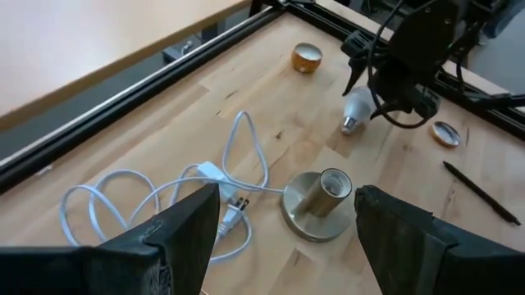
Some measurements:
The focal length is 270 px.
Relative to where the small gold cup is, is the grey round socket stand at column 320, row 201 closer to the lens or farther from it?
closer
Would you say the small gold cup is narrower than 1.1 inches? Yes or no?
no
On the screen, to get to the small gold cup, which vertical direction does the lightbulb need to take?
up
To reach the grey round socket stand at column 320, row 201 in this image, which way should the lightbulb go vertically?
down
